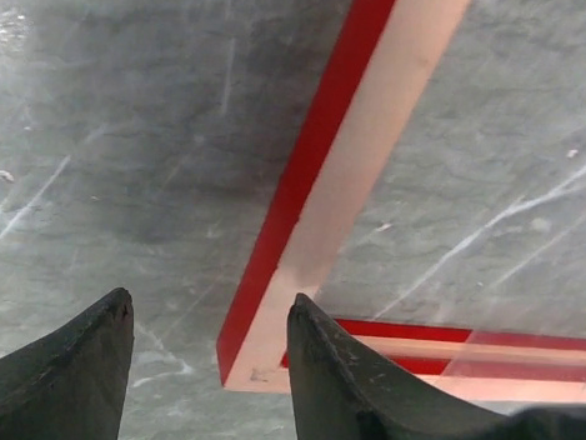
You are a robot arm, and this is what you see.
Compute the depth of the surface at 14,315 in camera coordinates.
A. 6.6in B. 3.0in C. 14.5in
A
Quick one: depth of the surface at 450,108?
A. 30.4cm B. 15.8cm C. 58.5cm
B
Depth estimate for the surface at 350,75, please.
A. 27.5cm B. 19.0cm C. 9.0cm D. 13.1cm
D
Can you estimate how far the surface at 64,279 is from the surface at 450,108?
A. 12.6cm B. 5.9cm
A
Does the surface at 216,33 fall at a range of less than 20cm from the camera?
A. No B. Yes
B
